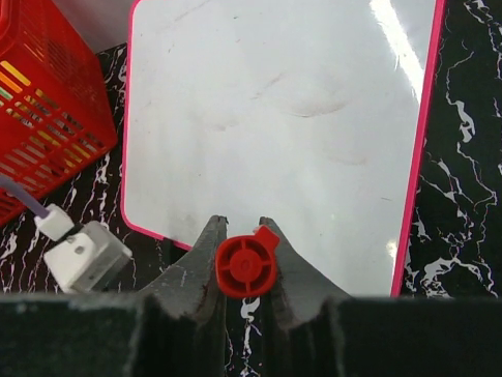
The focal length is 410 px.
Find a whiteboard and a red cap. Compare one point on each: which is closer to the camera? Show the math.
Whiteboard: pixel (279, 89), depth ≈ 33.6 cm
Red cap: pixel (244, 260), depth ≈ 9.4 cm
Compare the depths: 9.4 < 33.6
Closer to the camera: red cap
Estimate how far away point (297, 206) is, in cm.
33.2
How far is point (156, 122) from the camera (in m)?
0.443
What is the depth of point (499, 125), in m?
0.390
